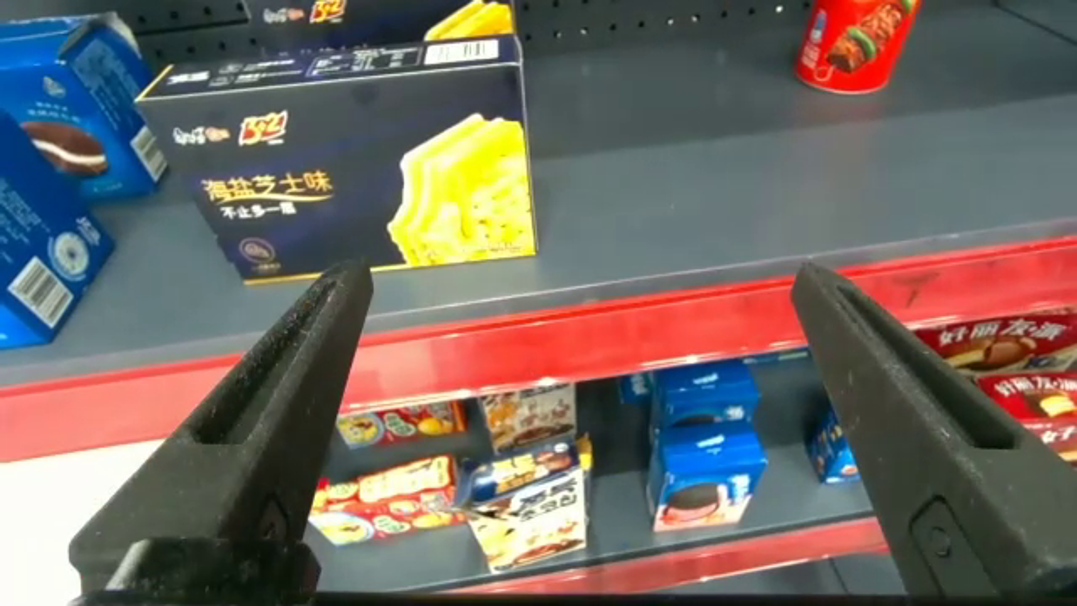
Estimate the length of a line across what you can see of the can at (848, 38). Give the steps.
Real span ≈ 6.4 cm
Endpoints: (807, 25), (899, 54)
Span in pixels = √((899 - 807)² + (54 - 25)²) = 96 px
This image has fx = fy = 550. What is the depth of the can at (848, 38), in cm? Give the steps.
Depth = focal length · real span / span in pixels = 550 · 6.4 / 96 = 36.7 cm
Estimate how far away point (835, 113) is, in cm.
37.7
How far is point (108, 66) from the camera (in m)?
0.32
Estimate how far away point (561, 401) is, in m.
0.62
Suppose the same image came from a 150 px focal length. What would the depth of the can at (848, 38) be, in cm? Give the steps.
Depth = focal length · real span / span in pixels = 150 · 6.4 / 96 = 10.0 cm
